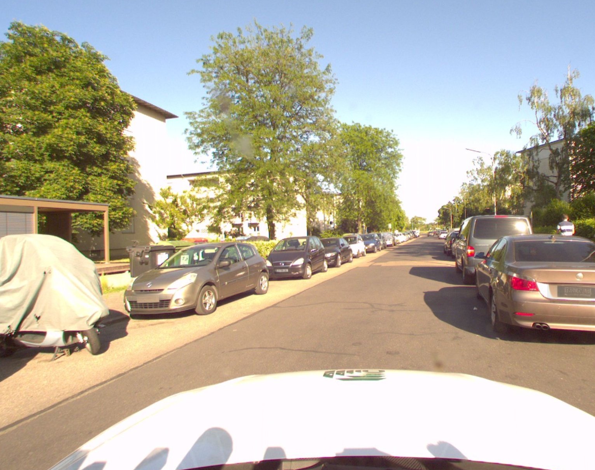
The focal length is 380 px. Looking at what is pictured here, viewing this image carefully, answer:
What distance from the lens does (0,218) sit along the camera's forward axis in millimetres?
14484

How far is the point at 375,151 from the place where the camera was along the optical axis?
6487 cm

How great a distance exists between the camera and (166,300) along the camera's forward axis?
7937mm

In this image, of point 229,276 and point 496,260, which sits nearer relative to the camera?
point 496,260

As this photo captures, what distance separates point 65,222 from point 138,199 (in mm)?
14866

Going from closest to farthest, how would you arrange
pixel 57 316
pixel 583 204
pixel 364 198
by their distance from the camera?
pixel 57 316, pixel 583 204, pixel 364 198

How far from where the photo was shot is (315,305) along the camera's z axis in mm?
8174

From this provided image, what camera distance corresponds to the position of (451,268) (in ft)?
48.1

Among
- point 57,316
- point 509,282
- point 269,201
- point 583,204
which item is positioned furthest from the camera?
point 269,201

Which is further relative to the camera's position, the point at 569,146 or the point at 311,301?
the point at 569,146

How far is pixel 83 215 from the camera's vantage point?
73.7ft

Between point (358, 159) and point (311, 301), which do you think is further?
point (358, 159)

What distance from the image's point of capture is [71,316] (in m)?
5.58

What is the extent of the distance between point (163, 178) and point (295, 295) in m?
30.1

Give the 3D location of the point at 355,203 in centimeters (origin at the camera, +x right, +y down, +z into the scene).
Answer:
(1184, -609, 7365)

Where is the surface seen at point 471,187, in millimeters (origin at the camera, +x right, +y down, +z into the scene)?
(31713, -8432, 64395)

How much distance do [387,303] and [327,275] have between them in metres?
6.51

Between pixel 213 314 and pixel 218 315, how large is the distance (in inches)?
7.3

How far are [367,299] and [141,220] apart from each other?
96.6 feet

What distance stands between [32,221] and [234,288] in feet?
34.1

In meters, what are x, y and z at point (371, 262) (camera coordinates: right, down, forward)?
(4.04, 1.43, 19.78)

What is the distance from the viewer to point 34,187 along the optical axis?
2270cm

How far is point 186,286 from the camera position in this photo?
7.82m
